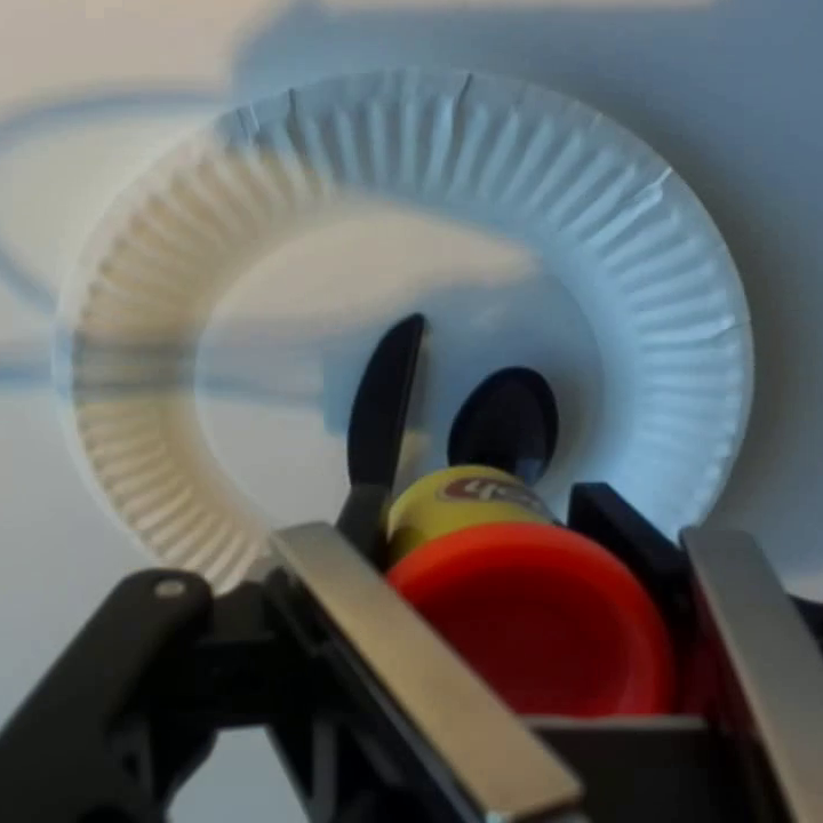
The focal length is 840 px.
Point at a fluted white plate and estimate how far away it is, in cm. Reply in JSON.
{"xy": [229, 310], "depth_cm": 27.5}
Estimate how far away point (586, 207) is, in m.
0.237
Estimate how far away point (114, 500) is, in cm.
30.5
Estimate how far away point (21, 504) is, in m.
0.341
